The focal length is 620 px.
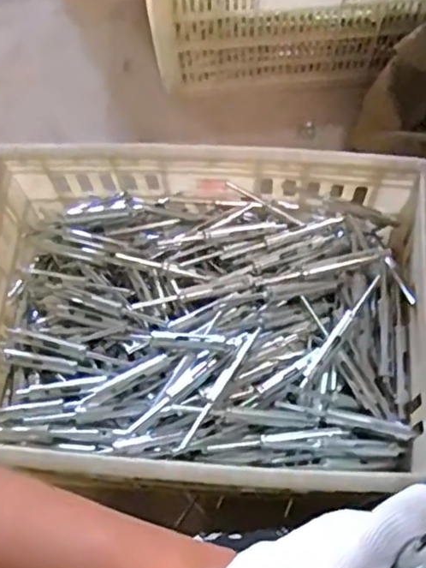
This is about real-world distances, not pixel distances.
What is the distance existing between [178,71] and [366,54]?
31.6 centimetres

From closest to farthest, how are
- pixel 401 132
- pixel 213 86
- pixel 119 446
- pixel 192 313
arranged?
1. pixel 119 446
2. pixel 192 313
3. pixel 401 132
4. pixel 213 86

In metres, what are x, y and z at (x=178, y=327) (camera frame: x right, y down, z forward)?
(-0.039, 0.050, 0.701)

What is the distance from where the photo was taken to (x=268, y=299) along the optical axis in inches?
27.41

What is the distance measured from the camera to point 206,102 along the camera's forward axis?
1.13 m

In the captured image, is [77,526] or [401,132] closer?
[77,526]

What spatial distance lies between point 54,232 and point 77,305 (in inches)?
4.29

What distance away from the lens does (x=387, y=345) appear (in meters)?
0.68

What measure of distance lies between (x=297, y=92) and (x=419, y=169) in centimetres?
48.0

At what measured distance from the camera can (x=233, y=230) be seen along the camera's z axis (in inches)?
29.37

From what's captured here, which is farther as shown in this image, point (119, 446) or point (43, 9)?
point (43, 9)

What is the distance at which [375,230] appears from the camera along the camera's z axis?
762mm

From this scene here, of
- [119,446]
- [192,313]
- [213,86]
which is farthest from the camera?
[213,86]

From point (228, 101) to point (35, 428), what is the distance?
71.2 centimetres

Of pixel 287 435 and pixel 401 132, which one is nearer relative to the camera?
pixel 287 435

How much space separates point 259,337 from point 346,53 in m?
0.58

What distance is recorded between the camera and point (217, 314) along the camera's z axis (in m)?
0.70

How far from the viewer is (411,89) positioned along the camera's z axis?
955 millimetres

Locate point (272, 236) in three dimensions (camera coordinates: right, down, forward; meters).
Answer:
(0.071, -0.056, 0.736)

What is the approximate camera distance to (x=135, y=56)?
3.717ft

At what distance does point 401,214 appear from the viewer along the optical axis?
74.7 cm

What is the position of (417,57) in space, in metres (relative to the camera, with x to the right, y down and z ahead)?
(0.308, -0.339, 0.927)

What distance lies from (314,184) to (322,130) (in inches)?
14.21
